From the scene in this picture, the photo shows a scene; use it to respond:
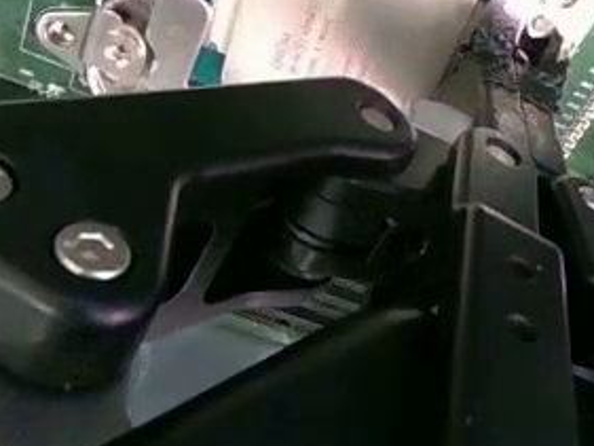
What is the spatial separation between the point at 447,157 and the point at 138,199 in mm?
50

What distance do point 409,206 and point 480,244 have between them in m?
0.019

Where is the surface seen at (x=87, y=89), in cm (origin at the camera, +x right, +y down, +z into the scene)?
(-4.1, -2.7, 17.6)

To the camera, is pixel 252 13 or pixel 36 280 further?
pixel 252 13

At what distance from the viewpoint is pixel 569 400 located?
74 millimetres

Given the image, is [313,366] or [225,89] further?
[225,89]

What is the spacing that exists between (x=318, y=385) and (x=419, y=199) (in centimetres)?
3.9

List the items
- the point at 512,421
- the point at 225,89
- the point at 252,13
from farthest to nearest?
the point at 252,13 > the point at 225,89 > the point at 512,421

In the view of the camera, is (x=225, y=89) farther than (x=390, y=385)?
Yes

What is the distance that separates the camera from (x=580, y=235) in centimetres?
10.9

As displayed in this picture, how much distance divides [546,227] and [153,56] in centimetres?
8.3

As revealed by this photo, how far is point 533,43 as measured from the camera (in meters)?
0.153

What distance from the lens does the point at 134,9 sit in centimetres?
15.6

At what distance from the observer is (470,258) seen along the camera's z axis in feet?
0.288

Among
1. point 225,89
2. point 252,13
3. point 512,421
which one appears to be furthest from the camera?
point 252,13

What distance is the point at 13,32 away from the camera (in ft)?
0.557

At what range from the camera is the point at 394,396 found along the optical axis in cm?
7.8

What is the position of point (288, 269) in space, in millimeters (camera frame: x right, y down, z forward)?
(-1, 6, 111)

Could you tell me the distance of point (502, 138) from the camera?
0.407 ft

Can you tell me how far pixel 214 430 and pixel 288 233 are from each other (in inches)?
1.67

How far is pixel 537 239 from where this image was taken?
9.7 cm

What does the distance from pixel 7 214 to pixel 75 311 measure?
0.012 m

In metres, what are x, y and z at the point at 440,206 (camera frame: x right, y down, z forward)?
(0.018, -0.002, 0.106)
